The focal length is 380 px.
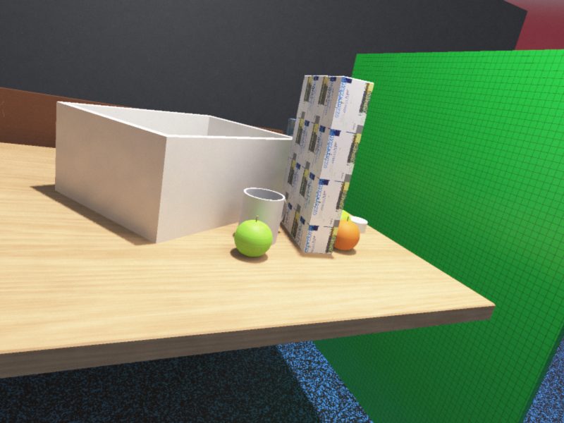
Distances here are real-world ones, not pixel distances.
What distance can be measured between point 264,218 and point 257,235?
0.069 meters

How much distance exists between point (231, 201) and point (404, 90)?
2.309ft

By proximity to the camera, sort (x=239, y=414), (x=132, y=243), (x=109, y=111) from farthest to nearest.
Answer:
1. (x=239, y=414)
2. (x=109, y=111)
3. (x=132, y=243)

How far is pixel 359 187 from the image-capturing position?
1315 millimetres

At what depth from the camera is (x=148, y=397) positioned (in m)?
1.124

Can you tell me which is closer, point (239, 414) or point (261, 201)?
point (261, 201)

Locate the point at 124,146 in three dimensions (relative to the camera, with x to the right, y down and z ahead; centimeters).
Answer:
(-25.2, -10.4, 61.3)

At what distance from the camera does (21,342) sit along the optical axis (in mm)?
350

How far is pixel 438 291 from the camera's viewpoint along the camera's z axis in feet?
2.086

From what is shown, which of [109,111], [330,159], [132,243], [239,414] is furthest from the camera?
[239,414]

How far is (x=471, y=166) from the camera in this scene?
0.924m

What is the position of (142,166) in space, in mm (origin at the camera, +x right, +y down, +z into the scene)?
(-218, -71, 596)

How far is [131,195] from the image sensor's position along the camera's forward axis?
621 millimetres

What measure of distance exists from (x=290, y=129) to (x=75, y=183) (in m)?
0.502

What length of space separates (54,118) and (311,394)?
1161mm

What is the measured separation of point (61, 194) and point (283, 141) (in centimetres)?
44.9

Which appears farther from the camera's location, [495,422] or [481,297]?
[495,422]

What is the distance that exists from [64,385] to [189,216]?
2.709 feet

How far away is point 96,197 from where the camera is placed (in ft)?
2.218

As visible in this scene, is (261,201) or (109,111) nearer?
(261,201)

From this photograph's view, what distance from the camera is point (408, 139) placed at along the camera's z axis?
3.663 feet

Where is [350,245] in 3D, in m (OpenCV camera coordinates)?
(0.128, 0.064, 0.713)

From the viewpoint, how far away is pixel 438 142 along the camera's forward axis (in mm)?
1017
